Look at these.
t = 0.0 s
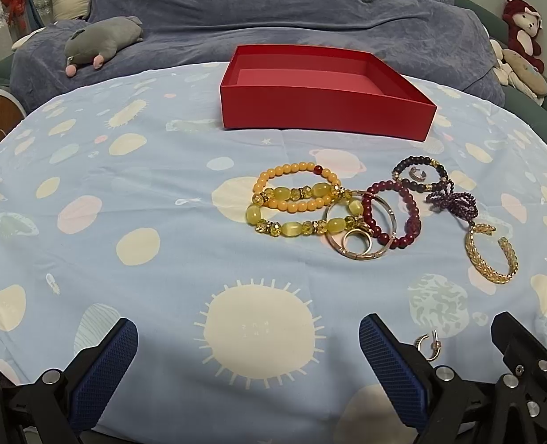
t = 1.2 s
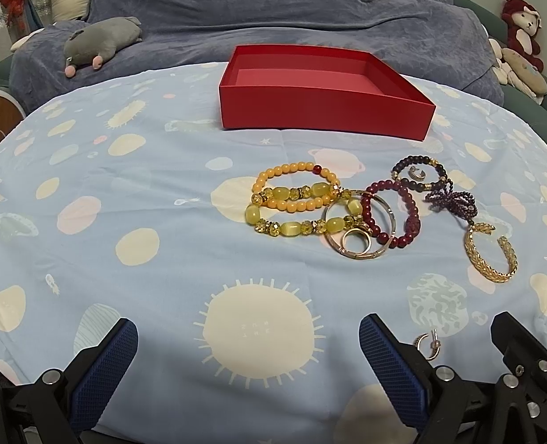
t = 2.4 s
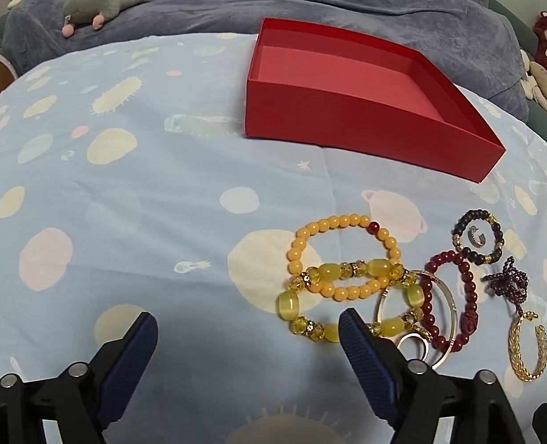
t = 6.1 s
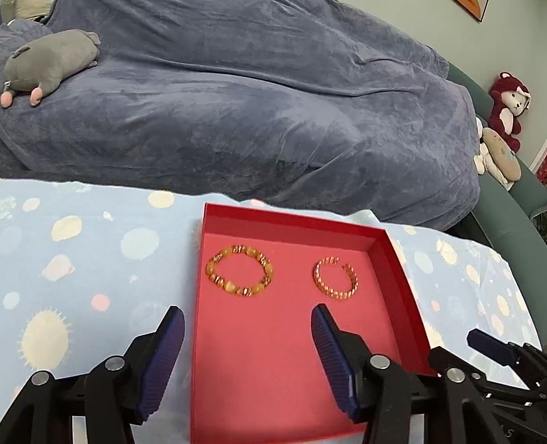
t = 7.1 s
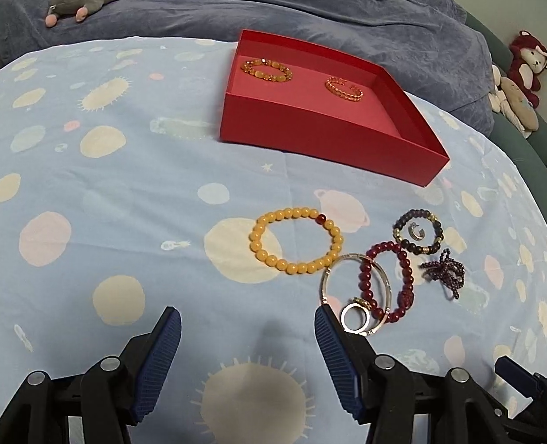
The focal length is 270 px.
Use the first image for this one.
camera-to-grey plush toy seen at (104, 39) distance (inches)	29.2
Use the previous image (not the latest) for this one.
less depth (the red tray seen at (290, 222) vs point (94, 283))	point (94, 283)
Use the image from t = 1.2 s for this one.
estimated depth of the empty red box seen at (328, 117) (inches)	10.6
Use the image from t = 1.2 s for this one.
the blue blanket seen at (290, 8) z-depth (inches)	38.9
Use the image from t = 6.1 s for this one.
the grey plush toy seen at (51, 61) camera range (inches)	20.6
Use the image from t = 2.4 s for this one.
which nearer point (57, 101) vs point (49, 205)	point (49, 205)
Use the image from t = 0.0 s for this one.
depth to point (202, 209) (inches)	7.8
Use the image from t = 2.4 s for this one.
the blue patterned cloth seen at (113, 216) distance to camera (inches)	5.9
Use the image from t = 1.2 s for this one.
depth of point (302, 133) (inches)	10.8
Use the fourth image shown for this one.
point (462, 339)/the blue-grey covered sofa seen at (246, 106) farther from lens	blue-grey covered sofa seen at (246, 106)
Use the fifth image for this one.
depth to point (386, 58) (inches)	32.2
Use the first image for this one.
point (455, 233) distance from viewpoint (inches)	7.5
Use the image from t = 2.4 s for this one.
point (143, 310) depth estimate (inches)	4.8
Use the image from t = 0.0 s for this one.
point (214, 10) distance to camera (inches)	38.7
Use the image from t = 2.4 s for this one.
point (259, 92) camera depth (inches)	6.7
